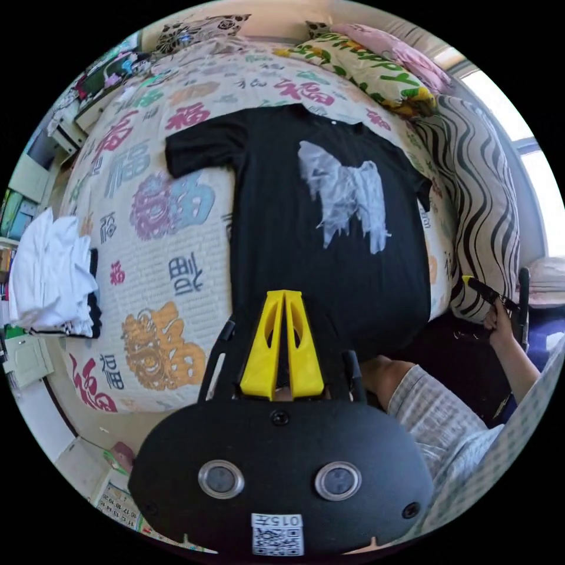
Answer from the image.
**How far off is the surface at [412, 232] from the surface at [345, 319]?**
30.9 cm

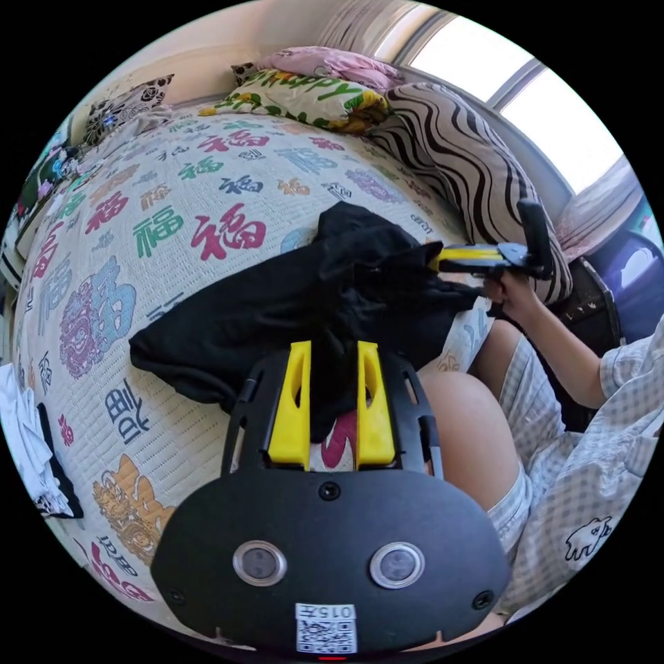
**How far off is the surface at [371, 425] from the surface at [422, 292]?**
26.0 cm

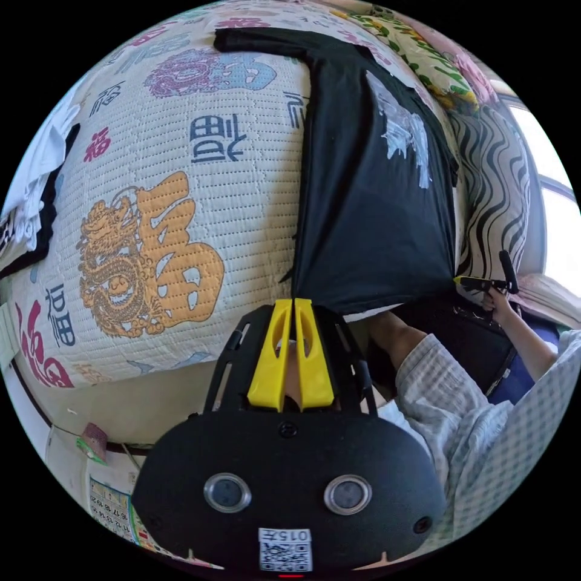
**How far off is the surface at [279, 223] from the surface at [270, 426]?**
17.6 cm

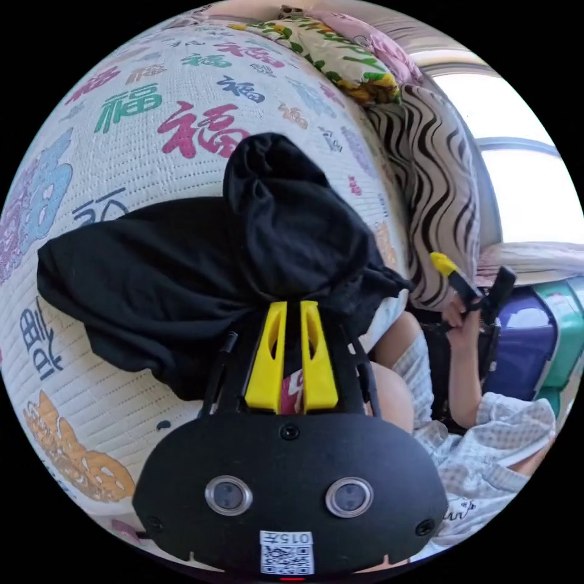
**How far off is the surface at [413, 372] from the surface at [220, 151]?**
55.3 cm

